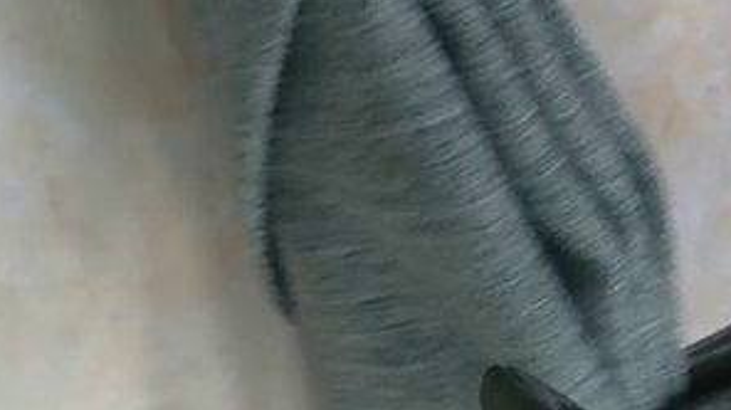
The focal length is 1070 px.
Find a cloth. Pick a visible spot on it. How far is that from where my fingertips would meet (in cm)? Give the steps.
Where the fingertips would meet: pixel (220, 396), depth ≈ 14.9 cm
Cloth: pixel (445, 164), depth ≈ 16.4 cm
Forward = object depth - fingertip depth = 16.4 - 14.9 = 1.5 cm
Right of the fingertips ≈ 3.5 cm
Down from the fingertips ≈ -3.4 cm
Distance = sqrt(forward^2 + right^2 + down^2) = sqrt(1.5^2 + 3.5^2 + (-3.4)^2) = 5.1 cm
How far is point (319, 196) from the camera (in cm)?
18.3
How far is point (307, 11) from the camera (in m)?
0.161
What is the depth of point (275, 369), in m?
0.273
